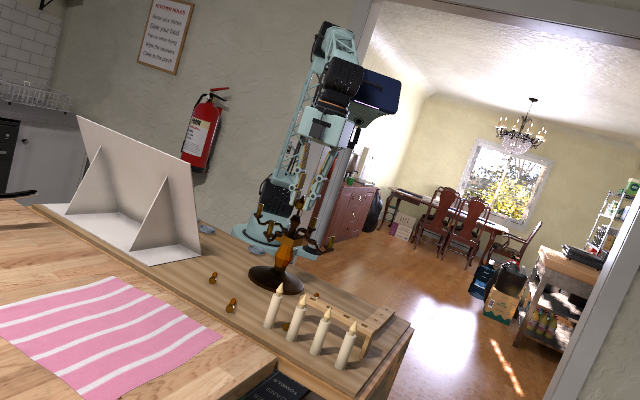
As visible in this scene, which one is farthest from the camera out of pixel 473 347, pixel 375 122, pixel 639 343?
pixel 375 122

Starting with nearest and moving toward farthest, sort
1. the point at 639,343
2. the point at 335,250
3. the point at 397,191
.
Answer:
the point at 639,343
the point at 335,250
the point at 397,191

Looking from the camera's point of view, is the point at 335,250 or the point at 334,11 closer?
the point at 334,11

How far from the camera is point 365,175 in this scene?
6.734 meters

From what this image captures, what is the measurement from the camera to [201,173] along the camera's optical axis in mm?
2596

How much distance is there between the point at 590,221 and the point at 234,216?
7.255 meters

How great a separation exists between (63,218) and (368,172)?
19.199 feet

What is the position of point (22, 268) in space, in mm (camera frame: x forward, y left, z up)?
(879, 602, -139)

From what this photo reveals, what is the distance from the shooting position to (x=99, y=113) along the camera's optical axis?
293.5 centimetres

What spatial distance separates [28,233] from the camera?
1.038 metres

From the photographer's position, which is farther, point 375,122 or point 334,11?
point 375,122

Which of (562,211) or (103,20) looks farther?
(562,211)

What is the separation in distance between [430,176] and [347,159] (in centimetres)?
716.3

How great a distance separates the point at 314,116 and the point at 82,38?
8.652ft

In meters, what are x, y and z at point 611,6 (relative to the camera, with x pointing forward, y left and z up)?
(1.749, -1.174, 0.779)

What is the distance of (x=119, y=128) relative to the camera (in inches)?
112.69

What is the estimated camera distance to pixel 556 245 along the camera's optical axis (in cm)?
777.4

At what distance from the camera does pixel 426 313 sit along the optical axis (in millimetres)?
4213

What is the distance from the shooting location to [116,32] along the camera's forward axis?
2.858 m

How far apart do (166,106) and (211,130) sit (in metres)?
0.479

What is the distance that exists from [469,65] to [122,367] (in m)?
5.767

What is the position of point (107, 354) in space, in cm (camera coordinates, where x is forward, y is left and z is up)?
(71.0, 34.7, -25.3)

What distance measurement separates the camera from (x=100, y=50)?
2.921 m
